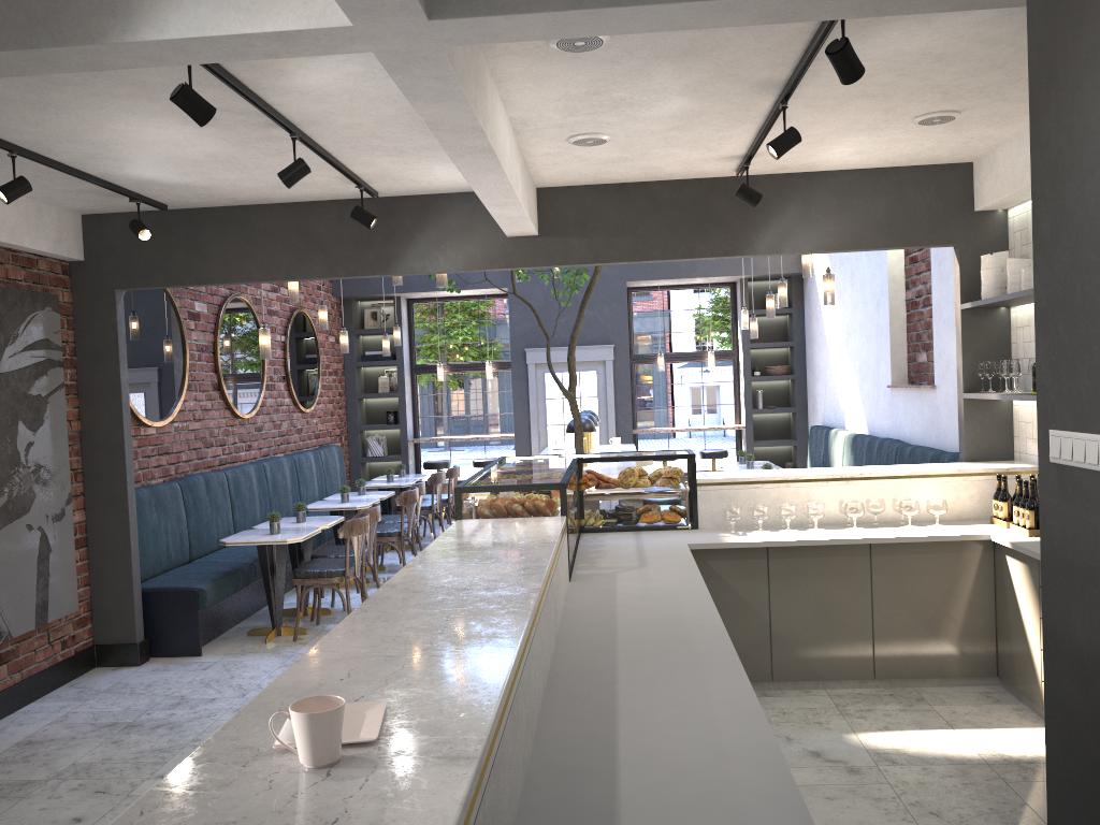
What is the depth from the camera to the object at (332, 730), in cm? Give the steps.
Edge pixels: (289, 750), (381, 700)
Actual size across the view ≈ 18.0 cm
Size in pixels = sqrt((381 - 289)^2 + (750 - 700)^2) = 105 px
Focal length ≈ 950 px
Distance = focal length * actual size / size in pixels = 950 * 18.0 / 105 = 162.9 cm
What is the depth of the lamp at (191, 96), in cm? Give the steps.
Edge pixels: (186, 65), (214, 114)
Actual size across the view ≈ 19.8 cm
Size in pixels = sqrt((214 - 186)^2 + (114 - 65)^2) = 56 px
Distance = focal length * actual size / size in pixels = 950 * 19.8 / 56 = 335.9 cm
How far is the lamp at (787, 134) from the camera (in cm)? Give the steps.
Edge pixels: (786, 107), (768, 152)
Actual size across the view ≈ 21.8 cm
Size in pixels = sqrt((786 - 768)^2 + (152 - 107)^2) = 48 px
Distance = focal length * actual size / size in pixels = 950 * 21.8 / 48 = 431.5 cm
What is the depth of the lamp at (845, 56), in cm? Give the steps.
Edge pixels: (841, 20), (863, 74)
Actual size across the view ≈ 19.5 cm
Size in pixels = sqrt((863 - 841)^2 + (74 - 20)^2) = 58 px
Distance = focal length * actual size / size in pixels = 950 * 19.5 / 58 = 319.4 cm
